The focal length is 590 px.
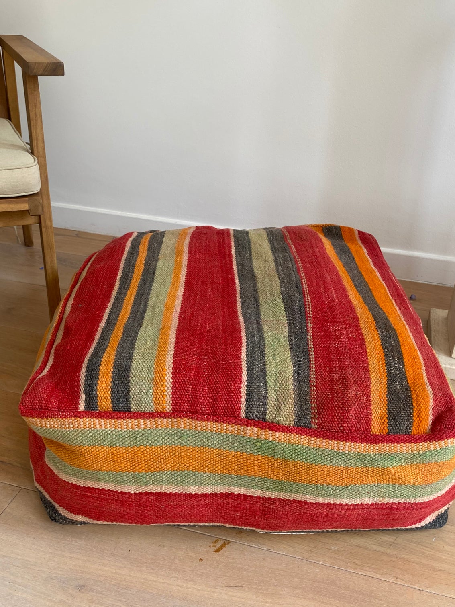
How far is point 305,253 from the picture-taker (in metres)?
1.21

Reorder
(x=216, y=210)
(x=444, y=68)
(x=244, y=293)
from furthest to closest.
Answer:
1. (x=216, y=210)
2. (x=444, y=68)
3. (x=244, y=293)

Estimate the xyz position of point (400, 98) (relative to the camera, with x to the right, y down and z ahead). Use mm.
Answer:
(467, -553, 1589)

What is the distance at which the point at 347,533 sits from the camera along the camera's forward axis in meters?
0.97

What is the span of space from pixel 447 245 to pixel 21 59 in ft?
4.07

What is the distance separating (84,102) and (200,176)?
44 centimetres

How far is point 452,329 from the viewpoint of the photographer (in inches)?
54.6

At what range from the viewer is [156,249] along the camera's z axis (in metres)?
1.22

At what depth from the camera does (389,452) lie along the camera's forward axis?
2.82ft

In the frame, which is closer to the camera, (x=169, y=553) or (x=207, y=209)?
(x=169, y=553)

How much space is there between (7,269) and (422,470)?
1.34m

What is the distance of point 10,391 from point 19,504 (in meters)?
0.33

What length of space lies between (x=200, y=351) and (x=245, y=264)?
304 mm

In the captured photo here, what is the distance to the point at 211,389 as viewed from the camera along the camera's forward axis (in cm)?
87

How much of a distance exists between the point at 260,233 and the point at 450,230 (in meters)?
0.70

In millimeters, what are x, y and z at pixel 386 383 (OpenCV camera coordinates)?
(239, 120, 891)

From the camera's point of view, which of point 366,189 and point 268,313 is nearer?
point 268,313

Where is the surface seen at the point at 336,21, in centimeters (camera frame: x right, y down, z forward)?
(29, -74, 155)

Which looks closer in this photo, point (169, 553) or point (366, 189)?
point (169, 553)

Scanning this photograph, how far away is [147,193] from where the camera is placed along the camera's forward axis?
1921 mm

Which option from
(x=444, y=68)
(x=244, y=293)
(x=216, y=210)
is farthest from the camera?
(x=216, y=210)

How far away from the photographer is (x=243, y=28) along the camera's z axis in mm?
1624

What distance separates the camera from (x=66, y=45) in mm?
1799
